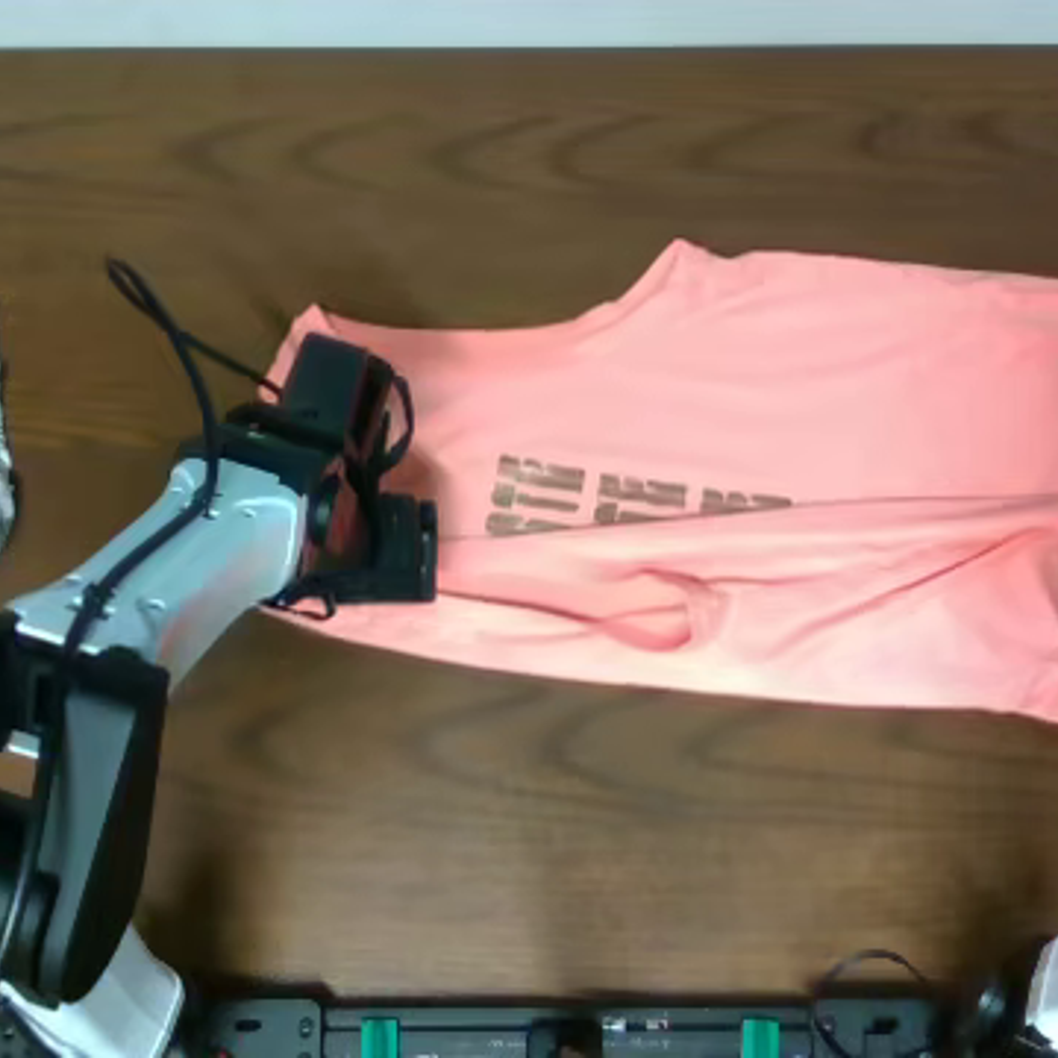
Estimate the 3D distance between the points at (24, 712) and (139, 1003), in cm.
21.9
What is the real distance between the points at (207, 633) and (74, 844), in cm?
13.5
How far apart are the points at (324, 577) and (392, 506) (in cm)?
7.2
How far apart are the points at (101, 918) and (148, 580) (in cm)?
12.9
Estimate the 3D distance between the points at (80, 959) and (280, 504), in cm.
22.5
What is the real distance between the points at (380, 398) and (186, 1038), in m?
0.358
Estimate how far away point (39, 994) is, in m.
0.478
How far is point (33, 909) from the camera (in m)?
0.458
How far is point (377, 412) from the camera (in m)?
0.757
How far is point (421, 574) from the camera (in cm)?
84.3
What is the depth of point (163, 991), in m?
0.671
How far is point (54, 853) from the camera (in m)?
0.457
